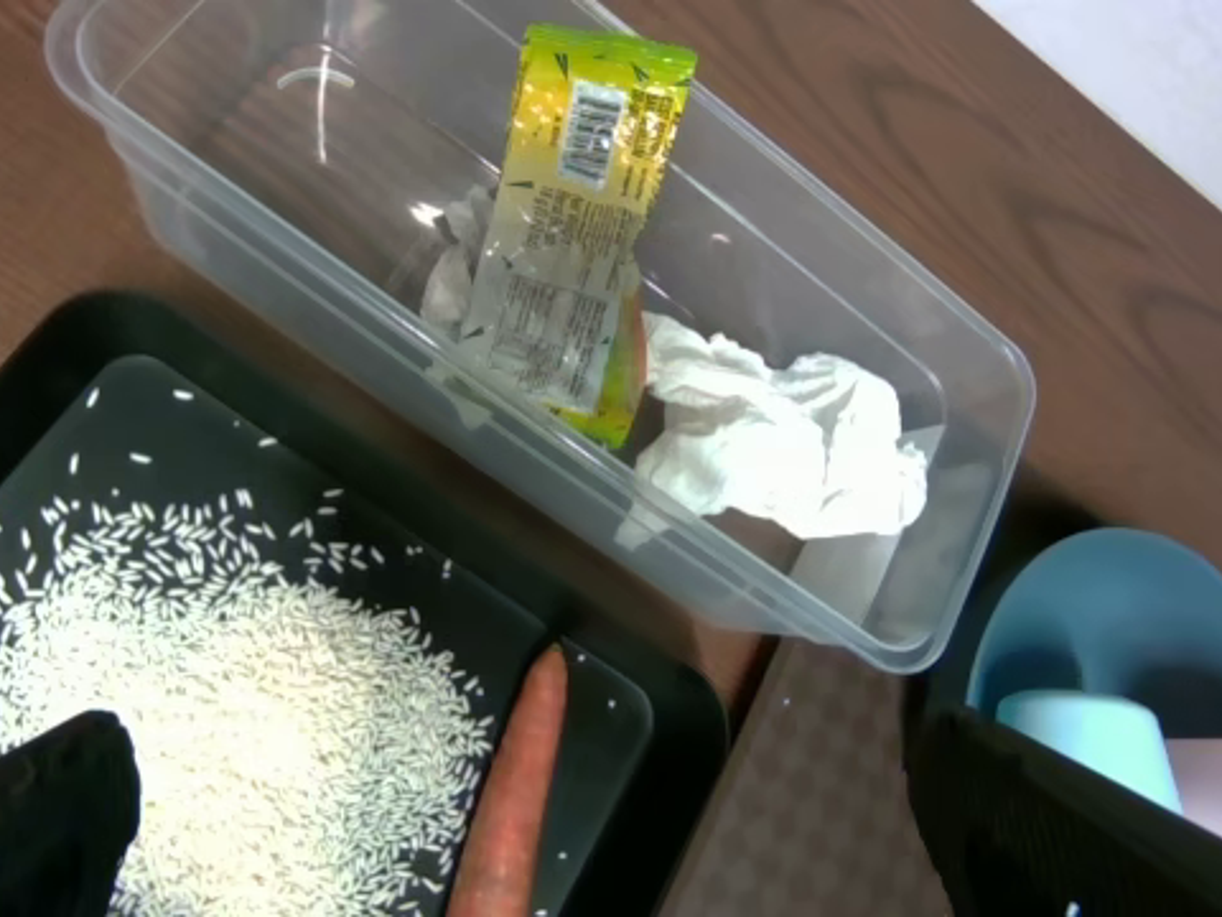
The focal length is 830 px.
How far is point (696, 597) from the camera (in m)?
0.311
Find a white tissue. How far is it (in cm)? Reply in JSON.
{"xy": [775, 447], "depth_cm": 30.5}
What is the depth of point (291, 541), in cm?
29.8
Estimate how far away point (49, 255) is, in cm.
29.2
